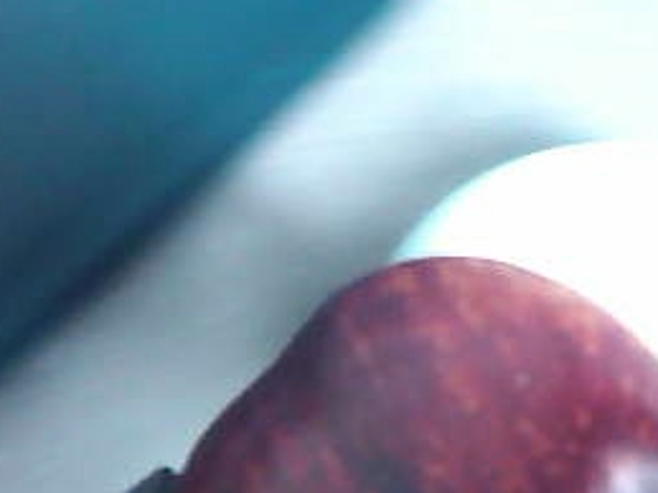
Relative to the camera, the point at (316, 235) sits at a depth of 31 cm.
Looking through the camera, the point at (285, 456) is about 10 cm away.
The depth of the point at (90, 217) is 31 cm.
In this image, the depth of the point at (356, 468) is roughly 10 cm.
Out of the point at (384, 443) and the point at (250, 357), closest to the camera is the point at (384, 443).
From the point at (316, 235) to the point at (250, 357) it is 4 cm.
